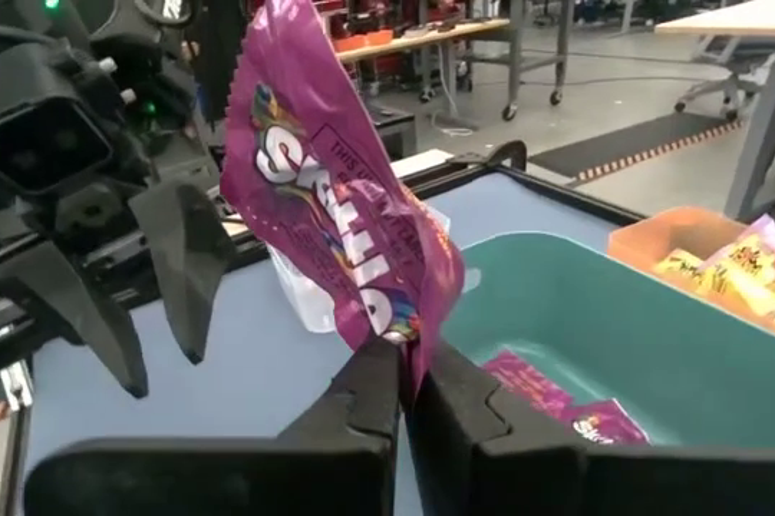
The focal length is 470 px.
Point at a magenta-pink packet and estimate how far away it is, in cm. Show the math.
Position in the image: (315, 191)
Edge pixels: (241, 54), (426, 369)
Apparent span = √((426 - 241)² + (369 - 54)²) = 365 px
Real span ≈ 7.1 cm
Depth = focal length × real span / apparent span = 470 × 7.1 / 365 = 9.1 cm
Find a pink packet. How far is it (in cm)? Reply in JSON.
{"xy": [597, 420], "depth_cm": 36.3}
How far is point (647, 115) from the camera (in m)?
3.327
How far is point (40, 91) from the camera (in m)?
0.171
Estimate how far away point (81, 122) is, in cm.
18.4
